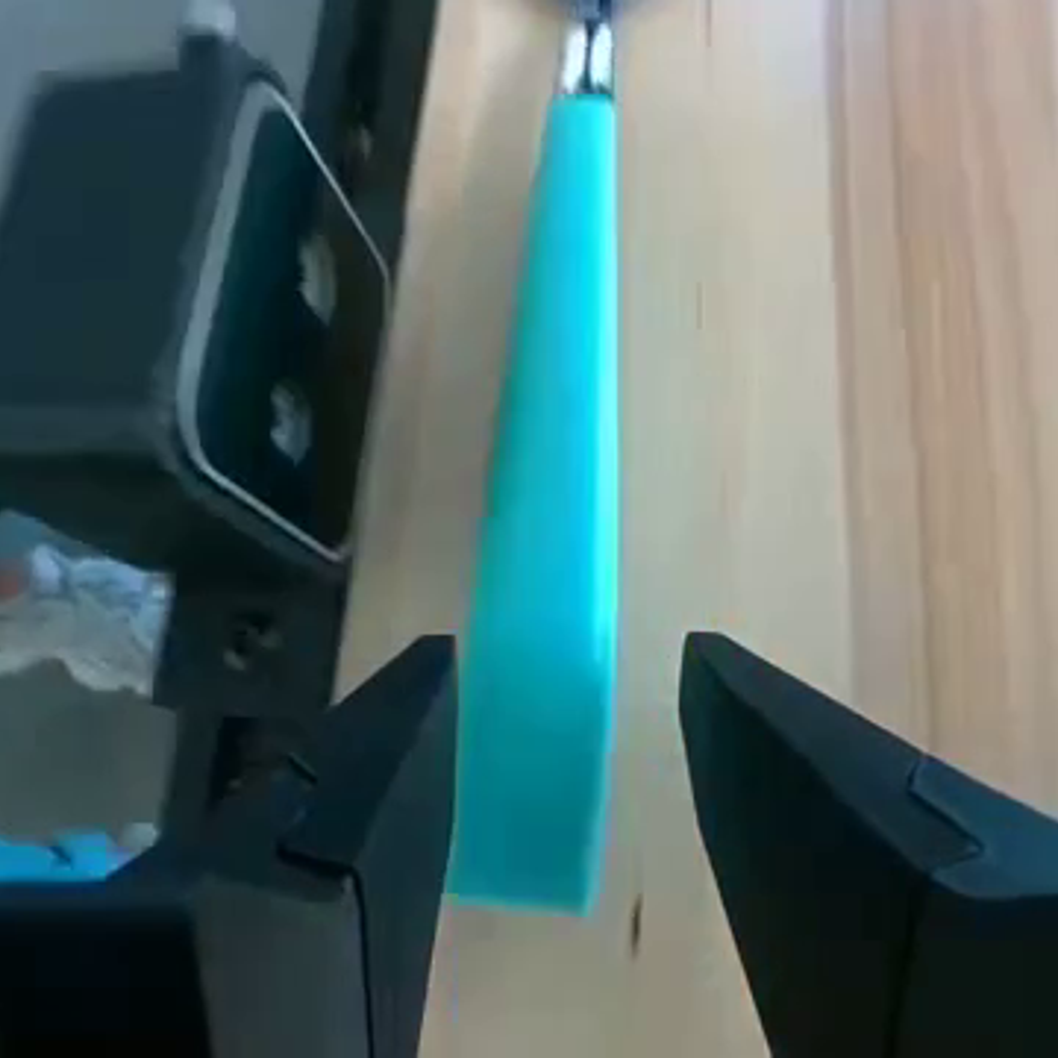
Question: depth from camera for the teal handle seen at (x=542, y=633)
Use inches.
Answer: 4

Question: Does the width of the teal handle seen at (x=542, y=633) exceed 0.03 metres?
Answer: No

